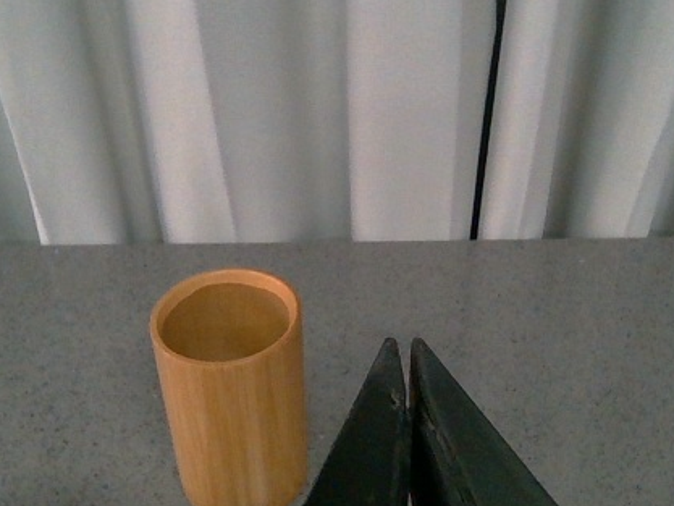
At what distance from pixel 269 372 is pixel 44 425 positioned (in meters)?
0.217

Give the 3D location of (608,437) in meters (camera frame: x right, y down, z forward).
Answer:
(0.182, 0.123, 0.439)

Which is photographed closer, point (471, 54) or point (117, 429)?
point (117, 429)

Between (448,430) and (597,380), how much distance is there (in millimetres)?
447

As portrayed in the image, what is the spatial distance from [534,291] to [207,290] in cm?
32.1

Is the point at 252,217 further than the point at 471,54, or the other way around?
the point at 252,217

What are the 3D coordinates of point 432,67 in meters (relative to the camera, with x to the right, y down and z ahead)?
(0.082, -0.159, 0.543)

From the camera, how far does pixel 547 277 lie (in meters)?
0.590

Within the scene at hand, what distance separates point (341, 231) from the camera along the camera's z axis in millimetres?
676

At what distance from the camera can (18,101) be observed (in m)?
0.553

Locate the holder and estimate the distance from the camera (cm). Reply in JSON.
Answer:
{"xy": [230, 393], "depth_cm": 32.7}

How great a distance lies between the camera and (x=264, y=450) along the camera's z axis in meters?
0.357

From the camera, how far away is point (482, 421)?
82 mm

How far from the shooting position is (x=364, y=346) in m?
0.517

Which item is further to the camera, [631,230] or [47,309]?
[631,230]

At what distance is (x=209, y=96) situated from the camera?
0.545 meters

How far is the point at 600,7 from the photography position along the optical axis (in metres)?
0.540

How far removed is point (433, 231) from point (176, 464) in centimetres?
33.8
